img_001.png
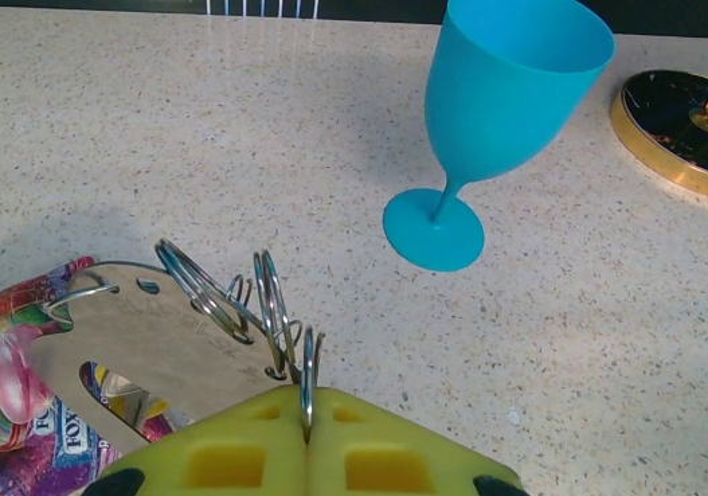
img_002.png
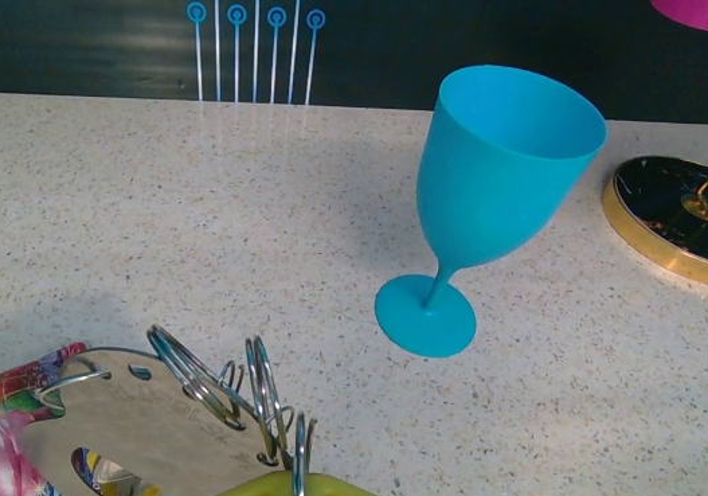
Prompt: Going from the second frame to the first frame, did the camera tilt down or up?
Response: down

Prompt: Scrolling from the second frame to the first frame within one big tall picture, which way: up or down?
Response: down

